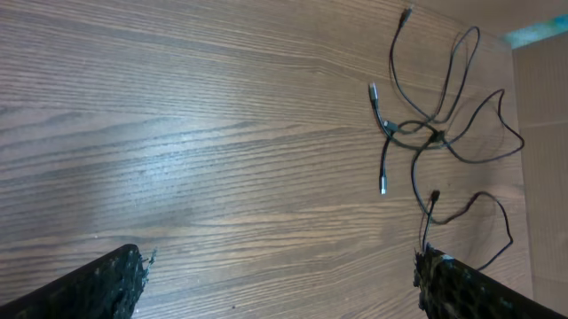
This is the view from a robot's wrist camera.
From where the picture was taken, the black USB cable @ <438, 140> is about 57.4 cm away.
